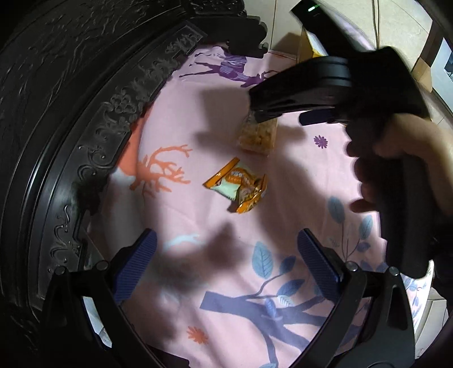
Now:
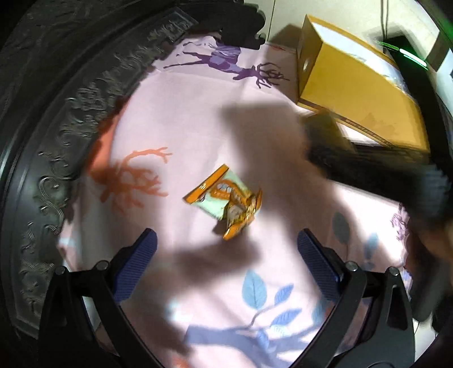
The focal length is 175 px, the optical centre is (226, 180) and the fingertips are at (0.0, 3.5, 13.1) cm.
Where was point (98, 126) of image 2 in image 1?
[130, 126]
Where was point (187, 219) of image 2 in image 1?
[206, 200]
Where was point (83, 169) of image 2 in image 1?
[117, 162]
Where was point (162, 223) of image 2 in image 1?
[185, 205]
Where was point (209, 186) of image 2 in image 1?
[225, 173]
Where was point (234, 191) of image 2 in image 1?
[244, 175]
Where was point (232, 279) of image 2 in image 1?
[243, 250]
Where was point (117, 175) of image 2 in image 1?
[146, 167]
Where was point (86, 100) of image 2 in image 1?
[118, 104]
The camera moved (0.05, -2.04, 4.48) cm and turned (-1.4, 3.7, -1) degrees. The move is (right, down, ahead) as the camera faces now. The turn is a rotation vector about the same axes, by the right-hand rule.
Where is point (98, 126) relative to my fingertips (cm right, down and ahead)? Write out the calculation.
Same point in image 1: (130, 126)
Lens distortion: too large to triangulate
Estimated depth ≈ 14.9 cm
Right of the camera ≈ -14.2 cm
Down from the camera ≈ -6.0 cm
Offset = (right, down, depth) - fingertips = (-14.2, -6.0, 14.9) - (0.0, 3.5, 13.1) = (-14.2, -9.5, 1.8) cm
Between the fingers? no
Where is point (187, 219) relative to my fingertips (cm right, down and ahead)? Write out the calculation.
Same point in image 1: (206, 200)
Lens distortion: small
Corrected for the turn = (206, 200) rotated by (1.4, -3.7, 1) degrees = (194, 195)
Disparity in y = 195 - 219 = -24 px
Pixels from centre = 195 - 180 = 15 px
Depth = (focal length · move down - pixels from centre · move ahead) / disparity = (175 · (-2.04) - 15 · 4.48) / (-24) = (-357 - 67.2) / (-24) = -424.2 / (-24) = 17.7 cm
Right of the camera ≈ -4.0 cm
Down from the camera ≈ 4.1 cm
Offset = (right, down, depth) - fingertips = (-4.0, 4.1, 17.7) - (0.0, 3.5, 13.1) = (-4.0, 0.6, 4.6) cm
Between the fingers? no
